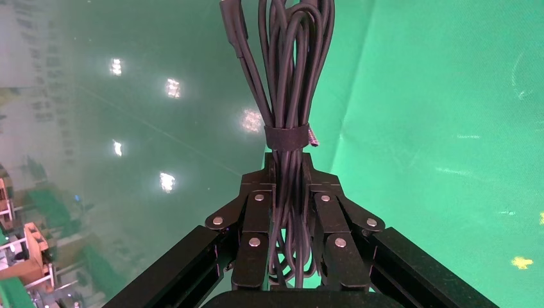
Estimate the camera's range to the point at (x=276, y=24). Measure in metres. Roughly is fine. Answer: around 0.12 metres
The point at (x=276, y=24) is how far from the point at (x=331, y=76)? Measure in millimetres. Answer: around 255 millimetres
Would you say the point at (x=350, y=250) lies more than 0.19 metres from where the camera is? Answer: no
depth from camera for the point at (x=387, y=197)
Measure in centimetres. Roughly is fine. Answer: around 36 centimetres
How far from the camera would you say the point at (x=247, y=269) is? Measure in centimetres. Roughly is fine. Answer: around 8 centimetres
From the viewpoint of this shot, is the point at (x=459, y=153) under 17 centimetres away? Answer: no
